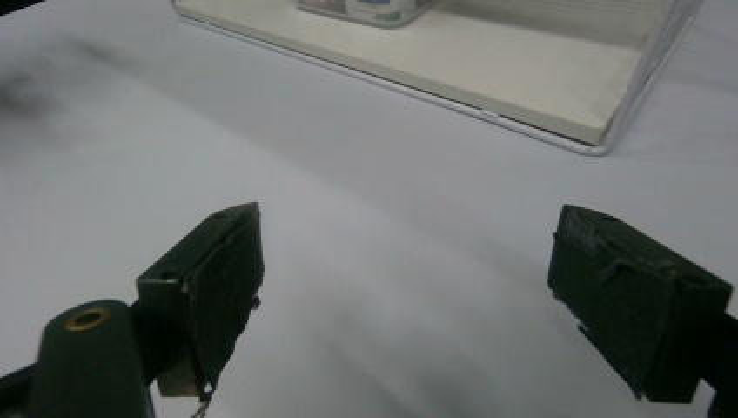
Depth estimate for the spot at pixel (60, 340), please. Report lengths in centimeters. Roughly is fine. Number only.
6
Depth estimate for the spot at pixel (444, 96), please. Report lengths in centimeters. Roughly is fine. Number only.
22
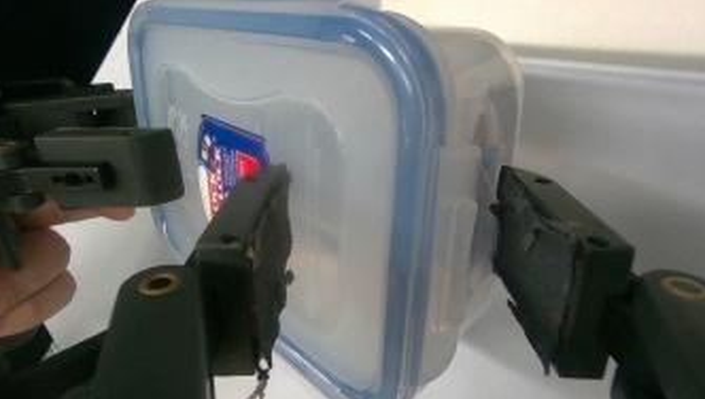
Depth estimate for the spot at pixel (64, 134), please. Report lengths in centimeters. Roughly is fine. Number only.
13
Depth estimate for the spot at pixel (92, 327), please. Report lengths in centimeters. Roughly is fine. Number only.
31
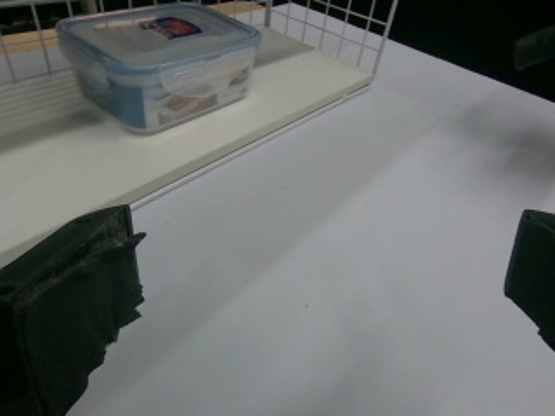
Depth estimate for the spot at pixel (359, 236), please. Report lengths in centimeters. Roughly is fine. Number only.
23
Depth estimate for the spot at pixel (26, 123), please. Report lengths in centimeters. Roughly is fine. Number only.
25
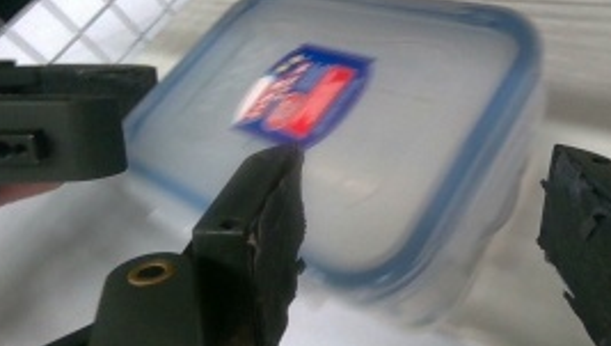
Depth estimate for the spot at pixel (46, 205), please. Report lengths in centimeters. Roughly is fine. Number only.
29
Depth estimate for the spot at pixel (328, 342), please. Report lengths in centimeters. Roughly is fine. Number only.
17
